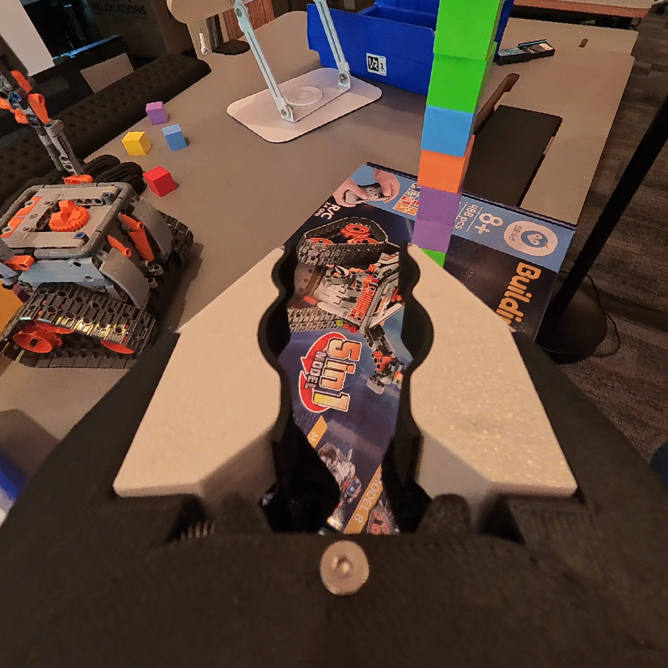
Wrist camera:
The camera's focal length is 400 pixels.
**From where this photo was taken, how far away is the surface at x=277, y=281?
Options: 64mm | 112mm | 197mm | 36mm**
112mm

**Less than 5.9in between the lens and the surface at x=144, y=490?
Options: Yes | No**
Yes

